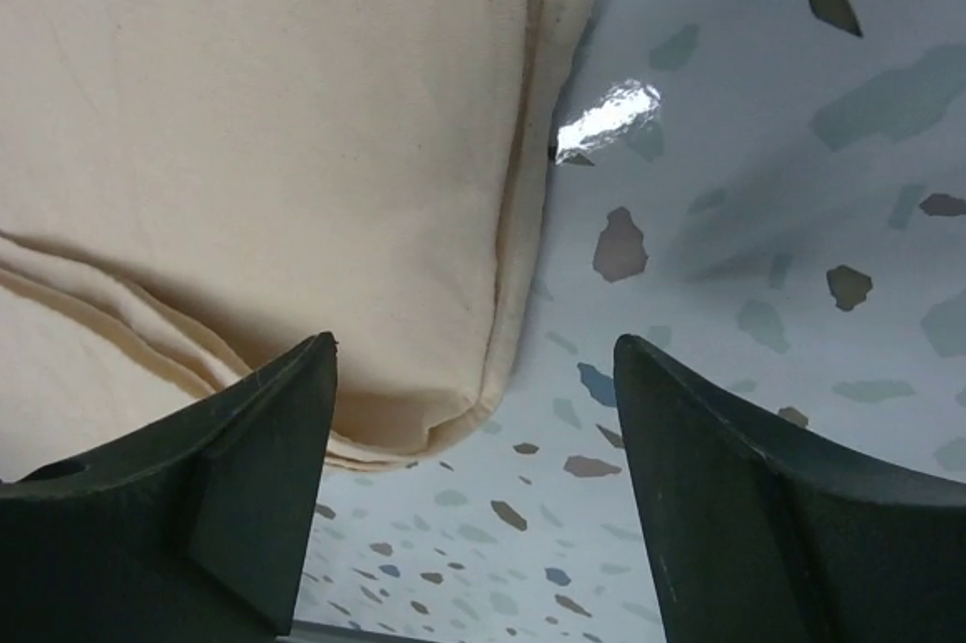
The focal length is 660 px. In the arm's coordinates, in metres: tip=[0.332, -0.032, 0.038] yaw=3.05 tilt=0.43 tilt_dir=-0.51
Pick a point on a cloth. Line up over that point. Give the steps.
Cloth: pixel (251, 88)
Spot straight below the gripper: (517, 273)
Error right in the picture ~ -0.075 m
Error up in the picture ~ 0.037 m
Picture right, in the arm's axes = (cos(yaw), sin(yaw)) = (cos(3.05), sin(3.05)) = (-0.996, 0.091)
Picture up, in the arm's axes = (-sin(yaw), cos(yaw)) = (-0.091, -0.996)
Move = error right * picture right + error up * picture up = -0.075 * (-0.996, 0.091) + 0.037 * (-0.091, -0.996) = (0.071, -0.044) m
New position = tip + move = (0.332, -0.032) + (0.071, -0.044) = (0.403, -0.076) m
Distance to move = sqrt(0.071**2 + (-0.044)**2) = 0.084 m
Lined up to begin with (within 0.02 m)? 0.084 >= 0.02, so no
